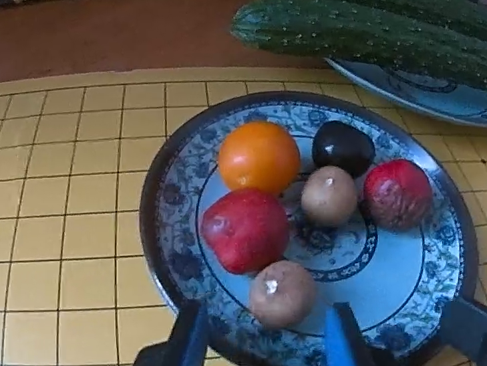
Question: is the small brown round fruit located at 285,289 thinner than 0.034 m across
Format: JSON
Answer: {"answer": true}

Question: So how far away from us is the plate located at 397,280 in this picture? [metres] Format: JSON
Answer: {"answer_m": 0.17}

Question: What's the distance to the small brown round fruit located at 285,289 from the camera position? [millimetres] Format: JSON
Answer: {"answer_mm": 136}

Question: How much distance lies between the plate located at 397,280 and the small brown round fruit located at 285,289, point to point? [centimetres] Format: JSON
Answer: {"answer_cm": 6}

